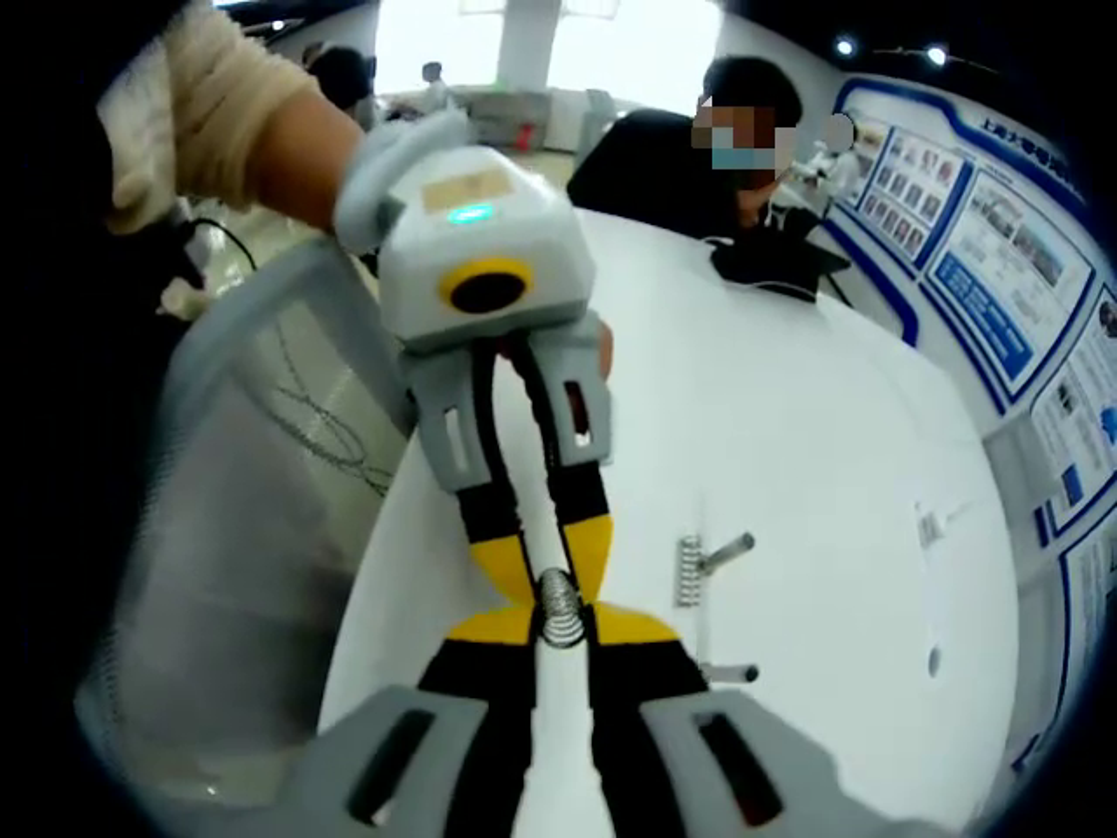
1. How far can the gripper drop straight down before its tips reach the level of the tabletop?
10.5 centimeters
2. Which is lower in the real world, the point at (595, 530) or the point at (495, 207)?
The point at (595, 530)
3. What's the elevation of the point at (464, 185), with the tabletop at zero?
20.7 centimeters
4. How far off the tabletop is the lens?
24.1 centimeters
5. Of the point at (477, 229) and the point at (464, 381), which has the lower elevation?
The point at (464, 381)
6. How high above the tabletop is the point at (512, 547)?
9.7 centimeters
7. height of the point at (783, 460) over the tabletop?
0.0 centimeters
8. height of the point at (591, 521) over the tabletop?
10.6 centimeters
